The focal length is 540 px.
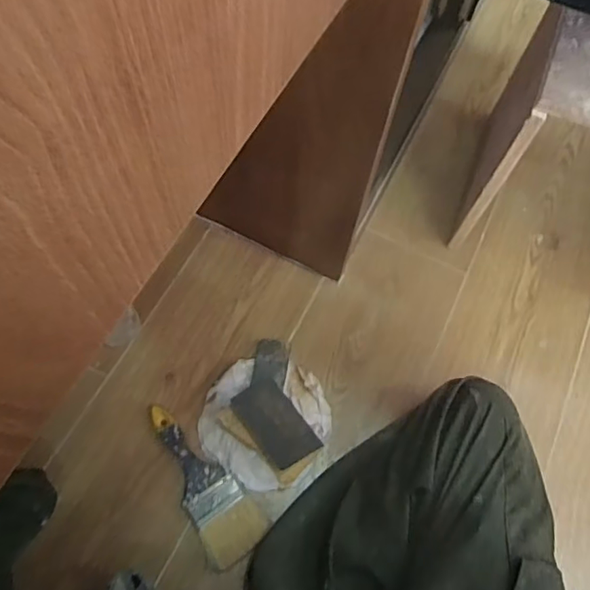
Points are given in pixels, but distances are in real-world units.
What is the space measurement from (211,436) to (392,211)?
483 mm

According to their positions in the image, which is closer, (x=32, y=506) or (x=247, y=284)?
(x=32, y=506)

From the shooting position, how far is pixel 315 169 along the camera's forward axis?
2.057 feet

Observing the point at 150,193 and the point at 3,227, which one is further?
the point at 150,193

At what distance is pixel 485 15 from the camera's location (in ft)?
3.830

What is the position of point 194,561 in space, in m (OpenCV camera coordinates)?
(-0.123, 0.329, 0.662)

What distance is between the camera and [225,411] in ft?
2.356

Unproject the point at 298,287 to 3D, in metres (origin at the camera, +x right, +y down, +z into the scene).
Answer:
(0.005, -0.011, 0.839)

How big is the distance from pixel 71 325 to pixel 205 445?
23.48 inches

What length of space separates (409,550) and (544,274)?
51.2 centimetres

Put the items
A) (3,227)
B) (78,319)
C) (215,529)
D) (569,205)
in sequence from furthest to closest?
1. (569,205)
2. (215,529)
3. (78,319)
4. (3,227)

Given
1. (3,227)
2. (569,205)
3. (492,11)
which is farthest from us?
(492,11)

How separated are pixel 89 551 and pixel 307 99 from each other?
0.594 meters

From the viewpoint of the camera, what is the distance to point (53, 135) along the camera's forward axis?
0.369ft

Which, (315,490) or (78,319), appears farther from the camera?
(315,490)

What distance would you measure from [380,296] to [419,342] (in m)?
0.093

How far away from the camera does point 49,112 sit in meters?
0.109

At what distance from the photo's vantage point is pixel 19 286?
123mm

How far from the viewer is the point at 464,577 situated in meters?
0.554

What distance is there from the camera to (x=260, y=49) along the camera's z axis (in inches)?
7.56

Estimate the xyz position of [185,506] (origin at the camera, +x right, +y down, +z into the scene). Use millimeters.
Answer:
(-138, 266, 675)

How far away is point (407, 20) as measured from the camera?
0.431 m

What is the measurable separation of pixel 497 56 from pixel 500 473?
875 mm
